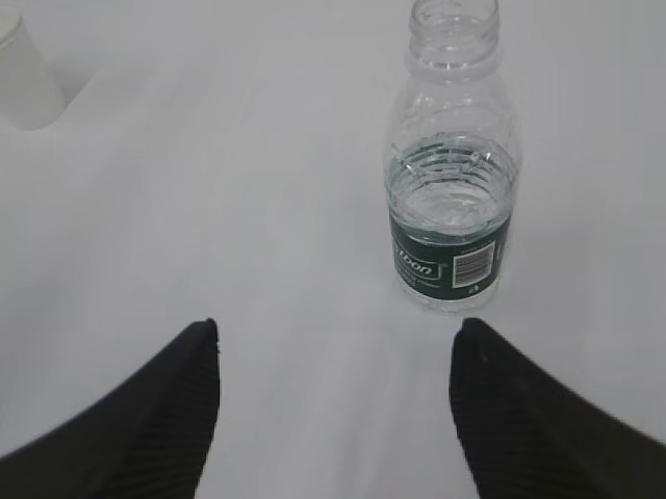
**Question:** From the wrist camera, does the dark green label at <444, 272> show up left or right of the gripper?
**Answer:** right

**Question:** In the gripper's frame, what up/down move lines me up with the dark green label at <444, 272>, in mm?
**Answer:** down: 47

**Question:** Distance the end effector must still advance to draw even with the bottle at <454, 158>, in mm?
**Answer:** 98

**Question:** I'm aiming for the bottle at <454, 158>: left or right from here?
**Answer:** right

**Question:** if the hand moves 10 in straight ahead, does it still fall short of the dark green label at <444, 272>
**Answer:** no

